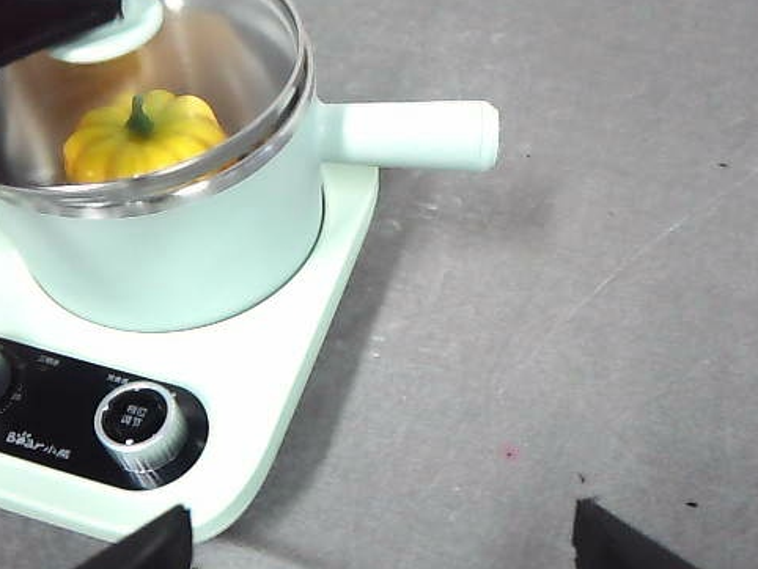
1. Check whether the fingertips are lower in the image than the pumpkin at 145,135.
Yes.
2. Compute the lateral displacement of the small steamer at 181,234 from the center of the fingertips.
Roughly 8.0 cm to the left for the small steamer at 181,234.
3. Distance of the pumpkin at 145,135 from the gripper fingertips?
Around 26.8 cm, I'd say.
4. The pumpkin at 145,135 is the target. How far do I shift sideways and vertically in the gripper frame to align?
In the gripper frame, pointing the fingers straight at the pumpkin at 145,135 calls for a shift of 10.9 cm to the left and 4.8 cm up.
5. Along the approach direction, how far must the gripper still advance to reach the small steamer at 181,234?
It's 17.9 cm.
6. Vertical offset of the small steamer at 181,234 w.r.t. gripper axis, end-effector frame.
1.4 cm up in the tool frame.
